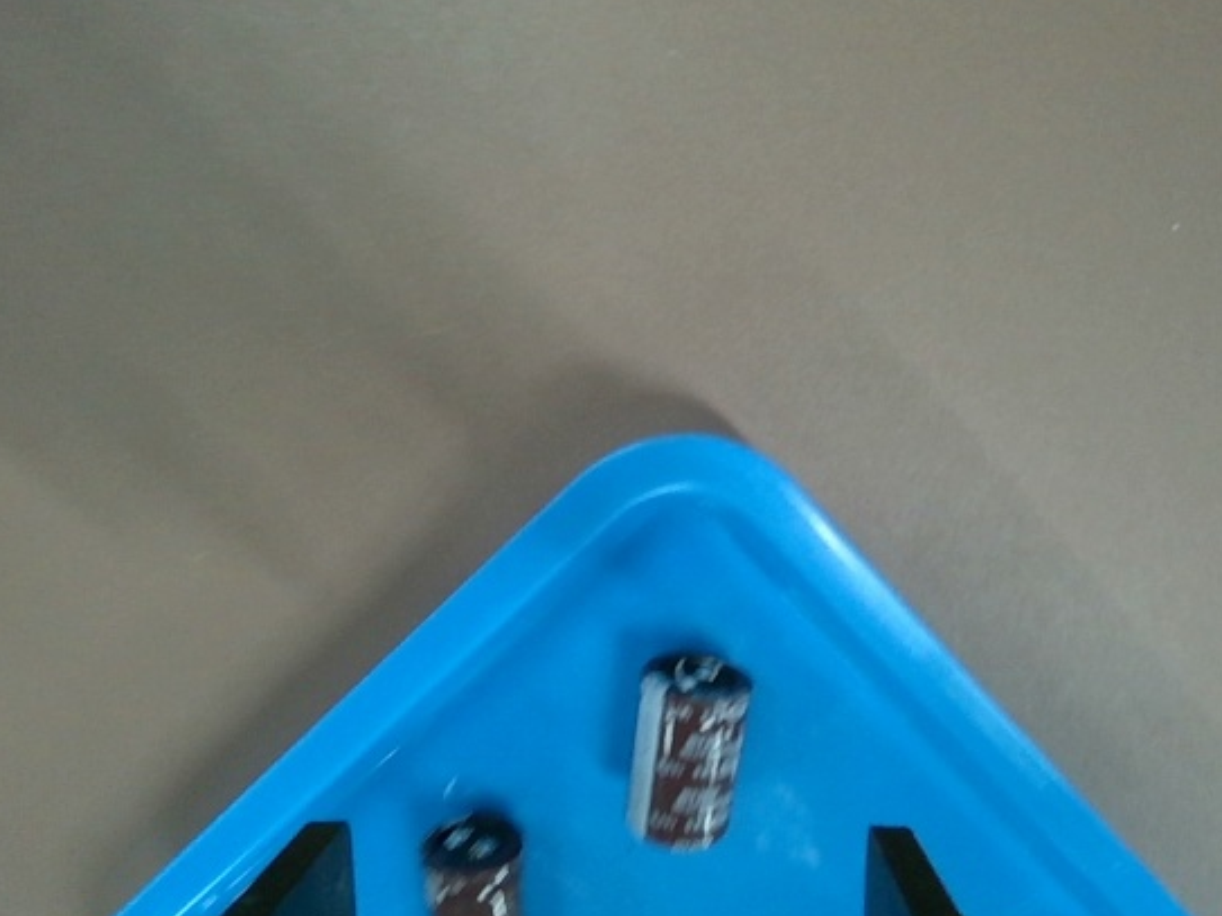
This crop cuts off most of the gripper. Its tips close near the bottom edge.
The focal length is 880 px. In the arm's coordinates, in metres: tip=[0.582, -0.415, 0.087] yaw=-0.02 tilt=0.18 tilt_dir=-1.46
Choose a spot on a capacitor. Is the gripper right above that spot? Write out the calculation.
Capacitor: at (694, 692)
Spot straight below the gripper: (620, 674)
Error right in the image: about 0.020 m
Error up in the image: about 0.005 m (measured parallel to the ground, though from here the point appears below the landing spot)
Image right, in the arm's axes = (cos(yaw), sin(yaw)) = (cos(-0.02), sin(-0.02)) = (1.000, -0.020)
Image up, in the arm's axes = (-sin(yaw), cos(yaw)) = (0.020, 1.000)
Move = error right * image right + error up * image up = 0.020 * (1.000, -0.020) + 0.005 * (0.020, 1.000) = (0.020, 0.005) m
New position = tip + move = (0.582, -0.415) + (0.020, 0.005) = (0.602, -0.410) m
Length of the move = sqrt(0.020^2 + 0.005^2) = 0.021 m
Lined up (within 0.02 m)? 0.021 >= 0.02, so no
